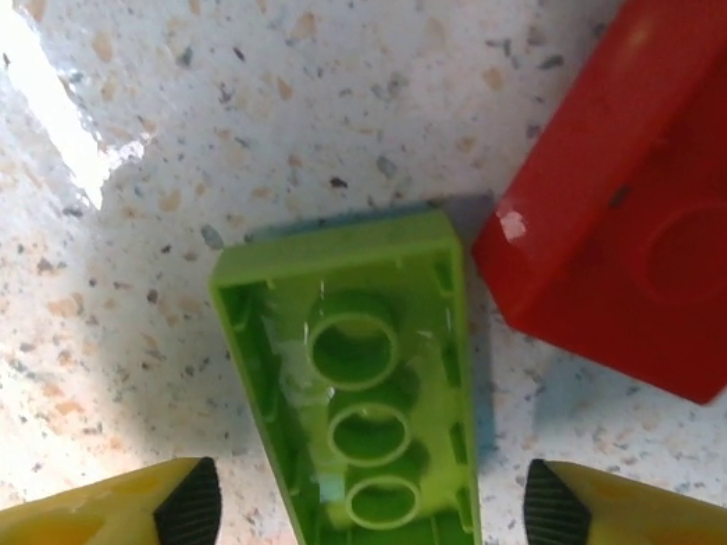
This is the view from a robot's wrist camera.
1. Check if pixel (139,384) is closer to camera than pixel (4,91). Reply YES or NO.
NO
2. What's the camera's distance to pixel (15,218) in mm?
76
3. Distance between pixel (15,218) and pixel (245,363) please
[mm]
39
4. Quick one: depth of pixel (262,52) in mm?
67
